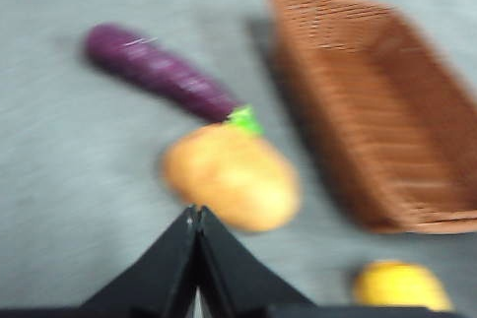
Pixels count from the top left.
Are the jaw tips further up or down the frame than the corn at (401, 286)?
up

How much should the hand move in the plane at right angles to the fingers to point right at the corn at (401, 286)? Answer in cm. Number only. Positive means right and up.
[13.2, -12.4]

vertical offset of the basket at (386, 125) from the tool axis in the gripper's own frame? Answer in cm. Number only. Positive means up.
-8.9

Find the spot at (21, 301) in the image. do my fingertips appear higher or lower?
higher

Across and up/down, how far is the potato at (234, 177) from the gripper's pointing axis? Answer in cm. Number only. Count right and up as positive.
[2.4, -5.5]

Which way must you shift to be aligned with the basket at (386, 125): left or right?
right

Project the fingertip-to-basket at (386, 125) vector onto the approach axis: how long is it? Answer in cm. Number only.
33.0

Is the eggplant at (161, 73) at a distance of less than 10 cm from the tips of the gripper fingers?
no

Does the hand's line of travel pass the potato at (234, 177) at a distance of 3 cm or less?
no

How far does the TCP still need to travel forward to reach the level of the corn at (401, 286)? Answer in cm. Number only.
12.2

